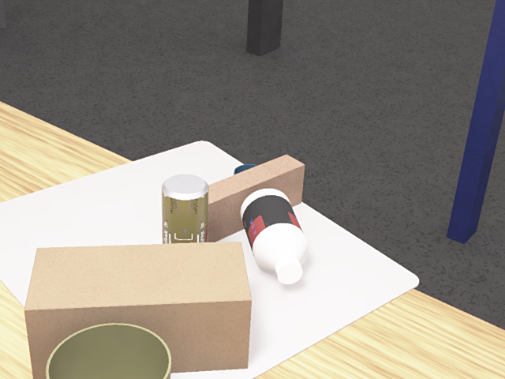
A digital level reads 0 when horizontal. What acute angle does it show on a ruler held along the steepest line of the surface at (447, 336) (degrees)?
0°
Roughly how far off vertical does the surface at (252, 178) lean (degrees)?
90°
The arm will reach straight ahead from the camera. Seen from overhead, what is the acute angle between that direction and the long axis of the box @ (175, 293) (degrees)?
82°
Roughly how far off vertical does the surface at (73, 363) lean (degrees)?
8°
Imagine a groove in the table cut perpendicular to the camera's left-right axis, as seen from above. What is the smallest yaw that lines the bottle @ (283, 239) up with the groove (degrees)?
13°
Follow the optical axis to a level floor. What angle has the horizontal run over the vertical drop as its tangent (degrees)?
59°
